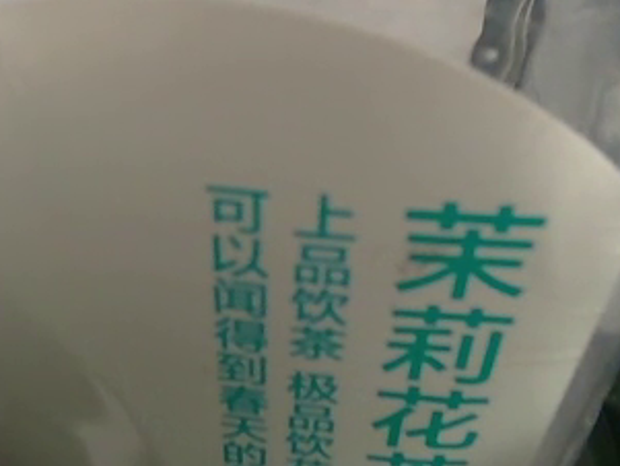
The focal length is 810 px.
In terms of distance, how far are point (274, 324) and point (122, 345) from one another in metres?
0.014

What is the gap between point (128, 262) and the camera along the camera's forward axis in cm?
6.3

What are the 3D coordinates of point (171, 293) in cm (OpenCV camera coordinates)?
(-1.1, 0.5, 6.5)

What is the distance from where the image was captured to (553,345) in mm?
69

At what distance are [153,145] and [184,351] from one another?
2.0 centimetres

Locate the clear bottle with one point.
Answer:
[289,264]

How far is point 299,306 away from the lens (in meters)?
0.065

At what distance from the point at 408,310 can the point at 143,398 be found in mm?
25

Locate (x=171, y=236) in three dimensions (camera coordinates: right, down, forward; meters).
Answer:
(-0.011, 0.000, 0.061)

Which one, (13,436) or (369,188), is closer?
(369,188)

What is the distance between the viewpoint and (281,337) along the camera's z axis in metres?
0.066

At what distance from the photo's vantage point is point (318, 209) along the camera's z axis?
5.9 centimetres

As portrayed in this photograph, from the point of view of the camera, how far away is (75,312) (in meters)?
0.067

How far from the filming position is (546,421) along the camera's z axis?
0.075 m

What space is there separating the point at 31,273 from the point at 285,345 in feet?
0.070

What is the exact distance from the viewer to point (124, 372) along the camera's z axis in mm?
71
